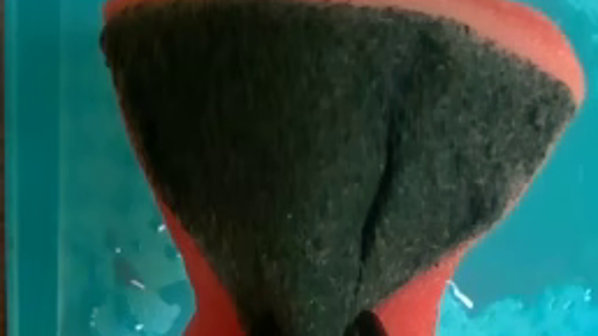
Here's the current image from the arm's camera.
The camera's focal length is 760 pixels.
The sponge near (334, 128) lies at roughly 3.3 inches from the camera.
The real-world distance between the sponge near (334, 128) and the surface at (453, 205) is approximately 0.7 inches.
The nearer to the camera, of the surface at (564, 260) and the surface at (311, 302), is the surface at (311, 302).
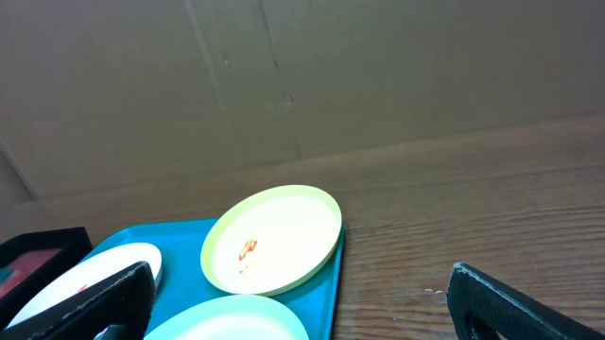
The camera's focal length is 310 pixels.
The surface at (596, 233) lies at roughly 11.6 inches from the camera.
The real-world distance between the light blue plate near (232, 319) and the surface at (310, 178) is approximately 11.9 inches.
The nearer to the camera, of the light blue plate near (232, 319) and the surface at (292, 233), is the light blue plate near (232, 319).
